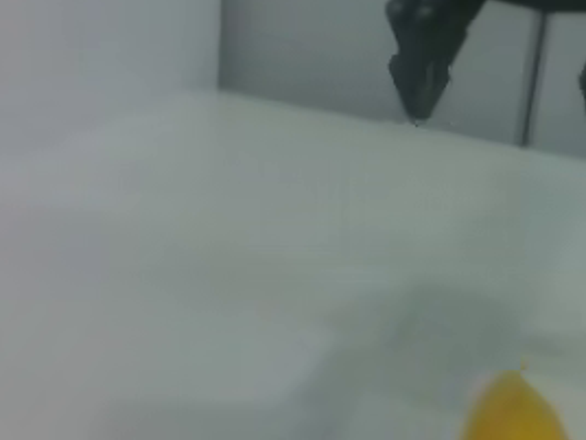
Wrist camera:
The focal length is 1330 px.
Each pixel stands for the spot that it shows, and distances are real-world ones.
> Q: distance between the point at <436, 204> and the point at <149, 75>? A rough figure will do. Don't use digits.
Ten inches
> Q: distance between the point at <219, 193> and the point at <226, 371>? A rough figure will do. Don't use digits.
Ten inches
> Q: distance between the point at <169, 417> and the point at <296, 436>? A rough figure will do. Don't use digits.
Two inches
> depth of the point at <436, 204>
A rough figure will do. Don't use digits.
Thirty-three inches
